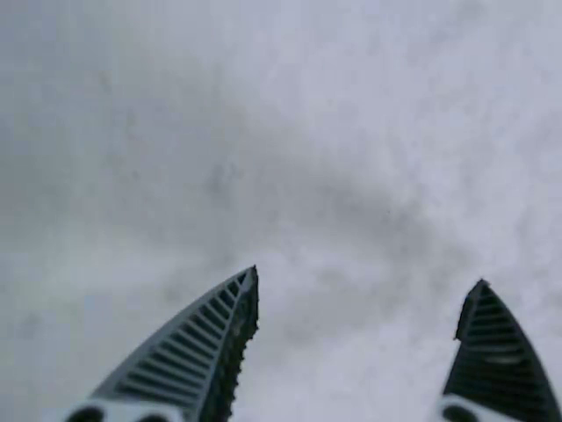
* **depth reading for the spot at (387, 78):** 4.6 in.
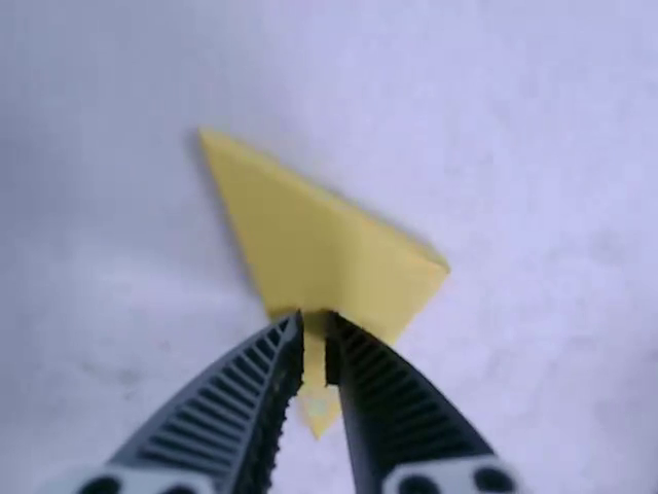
* **depth reading for the spot at (154, 82):** 4.2 in.
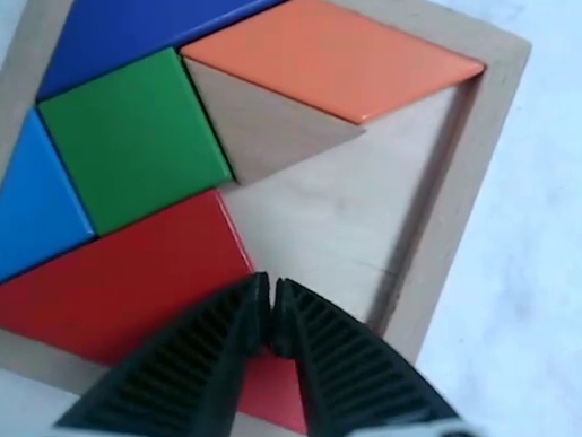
* **depth reading for the spot at (254, 372):** 5.6 in.
